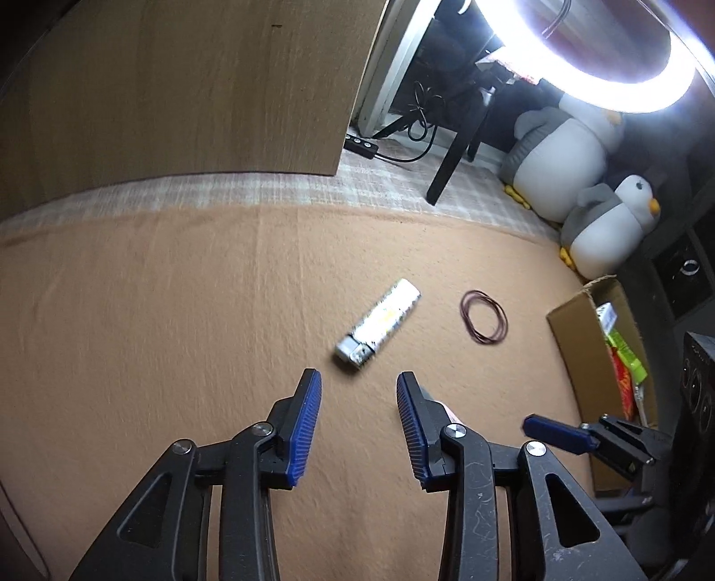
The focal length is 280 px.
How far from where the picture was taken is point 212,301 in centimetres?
17.5

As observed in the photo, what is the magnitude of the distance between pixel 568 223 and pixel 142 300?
0.55 meters

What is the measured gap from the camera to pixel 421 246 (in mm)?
255

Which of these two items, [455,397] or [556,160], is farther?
[556,160]

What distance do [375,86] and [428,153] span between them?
0.449ft

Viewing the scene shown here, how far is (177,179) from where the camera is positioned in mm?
214

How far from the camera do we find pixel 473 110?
0.770 ft

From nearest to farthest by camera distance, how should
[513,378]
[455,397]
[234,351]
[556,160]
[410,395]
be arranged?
1. [410,395]
2. [234,351]
3. [455,397]
4. [513,378]
5. [556,160]

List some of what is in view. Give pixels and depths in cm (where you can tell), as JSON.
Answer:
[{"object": "open cardboard box", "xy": [577, 349], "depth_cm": 23.1}, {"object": "patterned white lighter", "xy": [380, 325], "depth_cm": 19.4}, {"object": "tripod leg", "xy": [452, 166], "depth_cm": 27.3}, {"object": "wooden panel", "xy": [179, 90]}, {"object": "tan blanket", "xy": [179, 313], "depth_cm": 16.3}]

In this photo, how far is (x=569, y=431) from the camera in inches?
5.14

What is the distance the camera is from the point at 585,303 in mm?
216

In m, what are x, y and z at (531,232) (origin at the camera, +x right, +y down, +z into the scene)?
(0.265, -0.111, 0.354)

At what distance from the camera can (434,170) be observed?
339mm

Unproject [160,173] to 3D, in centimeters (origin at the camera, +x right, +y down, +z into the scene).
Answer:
(-20.6, -13.6, 20.5)

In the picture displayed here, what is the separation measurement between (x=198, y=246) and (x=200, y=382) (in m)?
0.11

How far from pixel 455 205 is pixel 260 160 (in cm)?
23.2

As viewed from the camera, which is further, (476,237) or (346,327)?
(476,237)

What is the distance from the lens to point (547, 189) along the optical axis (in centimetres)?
33.5
